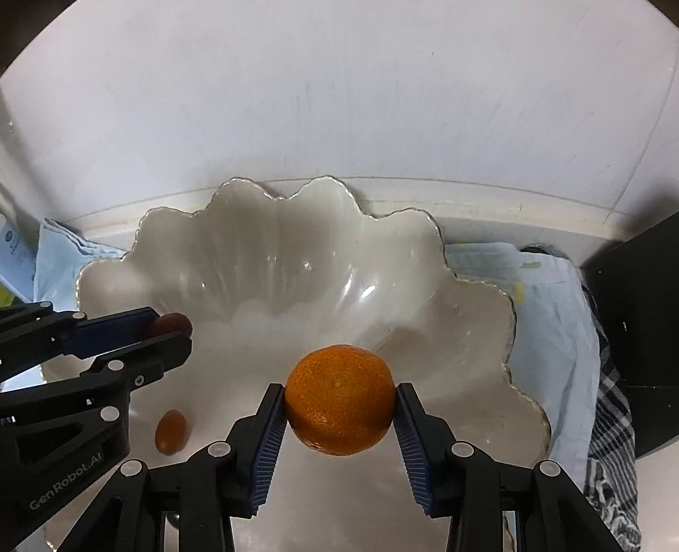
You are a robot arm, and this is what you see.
the orange at pixel 339,398 camera distance = 96 millimetres
estimated depth of the light blue cloth at pixel 550,314 = 161 millimetres
camera-to-white scalloped bowl at pixel 285,264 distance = 197 millimetres
pixel 510,246 camera range = 195 millimetres
